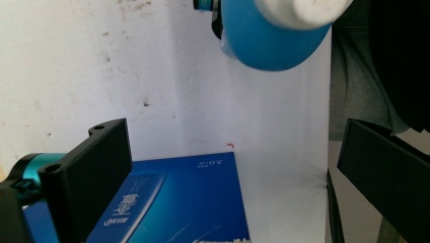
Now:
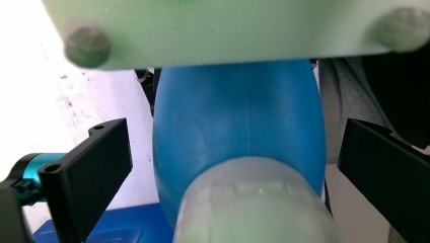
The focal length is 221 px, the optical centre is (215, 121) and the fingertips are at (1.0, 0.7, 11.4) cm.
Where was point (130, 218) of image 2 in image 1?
[154, 166]
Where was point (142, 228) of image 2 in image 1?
[166, 172]
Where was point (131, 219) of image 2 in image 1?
[156, 167]
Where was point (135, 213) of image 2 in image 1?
[160, 163]
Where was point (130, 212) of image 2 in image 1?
[154, 162]
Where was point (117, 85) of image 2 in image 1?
[152, 45]
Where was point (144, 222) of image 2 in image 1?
[170, 168]
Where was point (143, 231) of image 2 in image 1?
[167, 175]
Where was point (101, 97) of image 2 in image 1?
[137, 55]
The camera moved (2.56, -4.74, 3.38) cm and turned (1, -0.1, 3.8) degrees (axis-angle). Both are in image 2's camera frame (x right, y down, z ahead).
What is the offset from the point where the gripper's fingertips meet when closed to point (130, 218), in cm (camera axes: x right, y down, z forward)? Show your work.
In image 1: (154, 166)
Lens distortion: small
Without the rotation = (154, 166) rotated by (-1, 0.1, -3.8) degrees = (157, 174)
Parallax in y = 174 - 218 = -44 px
Pixels from centre = 174 - 121 = 53 px
Depth = (focal length * move down - pixels from centre * move ahead) / parallax = (221 * (-4.74) - 53 * 3.38) / (-44) = (-1047.54 - 179.14) / (-44) = -1226.68 / (-44) = 27.9 cm
Right of the camera = (x - centre x) * depth / focal length = (130 - 215) * 27.9 / 221 = -10.7 cm
Down from the camera = (y - centre y) * depth / focal length = (218 - 121) * 27.9 / 221 = 12.2 cm
From the fingertips = (right, down, depth) - fingertips = (-10.7, 12.2, 27.9) - (1.0, 0.7, 11.4) = (-11.7, 11.5, 16.5) cm
If I closed now, would that point be between the fingertips? no
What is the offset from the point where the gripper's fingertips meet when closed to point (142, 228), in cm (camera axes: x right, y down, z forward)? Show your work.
In image 1: (166, 172)
Lens distortion: small
Without the rotation = (166, 172) rotated by (-1, 0.1, -3.8) degrees = (170, 179)
Parallax in y = 179 - 228 = -49 px
Pixels from centre = 179 - 121 = 58 px
Depth = (focal length * move down - pixels from centre * move ahead) / parallax = (221 * (-4.74) - 58 * 3.38) / (-49) = (-1047.54 - 196.04) / (-49) = -1243.58 / (-49) = 25.4 cm
Right of the camera ~ -8.5 cm
Down from the camera ~ 12.5 cm
From the fingertips = (right, down, depth) - fingertips = (-8.5, 12.5, 25.4) - (1.0, 0.7, 11.4) = (-9.5, 11.8, 14.0) cm
If I closed now, would that point be between the fingertips? no
